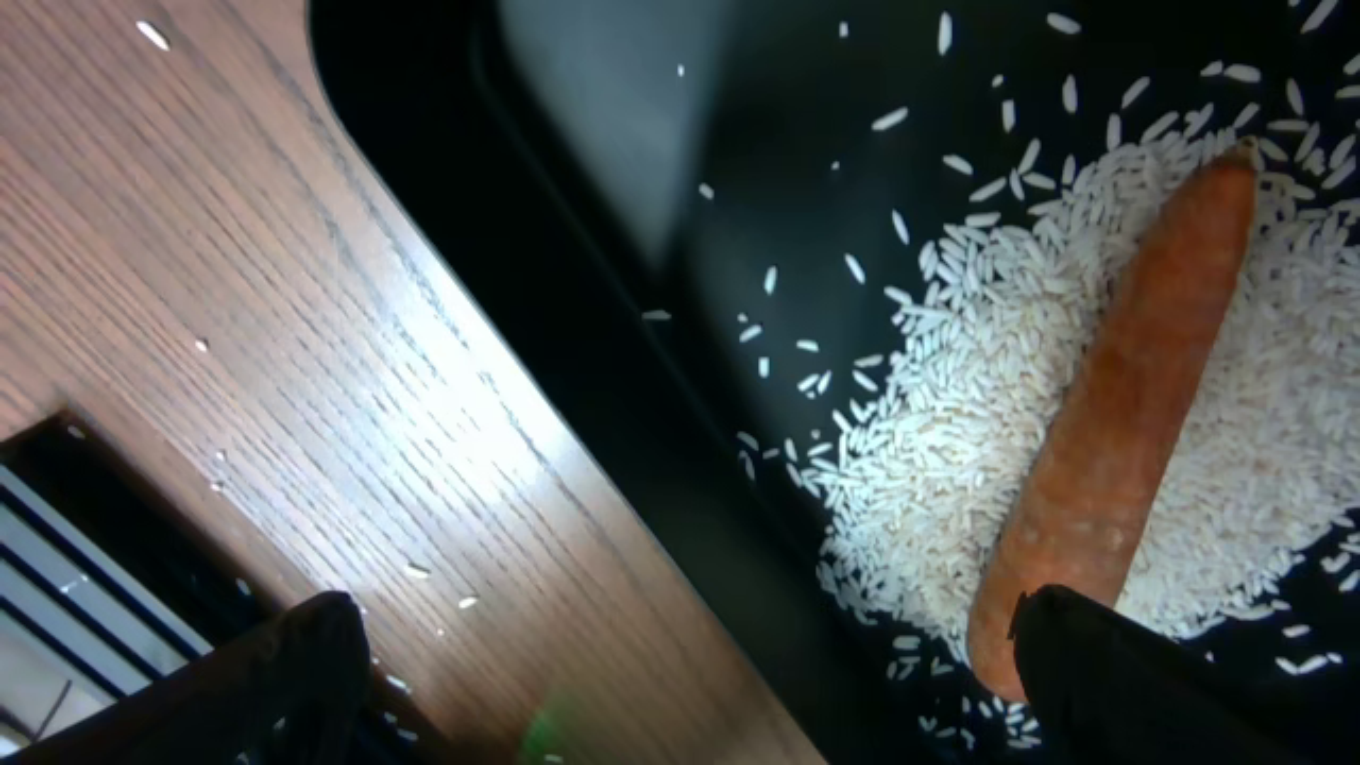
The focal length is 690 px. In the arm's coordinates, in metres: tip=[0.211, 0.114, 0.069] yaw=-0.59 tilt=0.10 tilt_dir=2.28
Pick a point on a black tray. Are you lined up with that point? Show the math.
Black tray: at (536, 130)
Going straight down, the gripper lands at: (714, 389)
Gap right in the image ≈ -0.039 m
Gap up in the image ≈ 0.058 m
Image right, in the arm's axes = (cos(yaw), sin(yaw)) = (cos(-0.59), sin(-0.59)) = (0.831, -0.556)
Image up, in the arm's axes = (-sin(yaw), cos(yaw)) = (0.556, 0.831)
Move = gap right × image right + gap up × image up = -0.039 × (0.831, -0.556) + 0.058 × (0.556, 0.831) = (0.000, 0.070) m
Target = tip + move = (0.211, 0.114) + (0.000, 0.070) = (0.211, 0.184) m
Length of the move = √(0.000² + 0.070²) = 0.070 m
Lined up (within 0.02 m)? 0.070 ≥ 0.02, so no
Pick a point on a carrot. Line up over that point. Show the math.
Carrot: at (1078, 517)
Going straight down, the gripper lands at: (714, 389)
Gap right in the image ≈ 0.079 m
Gap up in the image ≈ -0.013 m
Image right, in the arm's axes = (cos(yaw), sin(yaw)) = (cos(-0.59), sin(-0.59)) = (0.831, -0.556)
Image up, in the arm's axes = (-sin(yaw), cos(yaw)) = (0.556, 0.831)
Move = gap right × image right + gap up × image up = 0.079 × (0.831, -0.556) + (-0.013) × (0.556, 0.831) = (0.058, -0.055) m
Target = tip + move = (0.211, 0.114) + (0.058, -0.055) = (0.269, 0.059) m
Length of the move = √(0.058² + (-0.055)²) = 0.080 m
Lined up to begin with (within 0.02 m)? 0.080 ≥ 0.02, so no
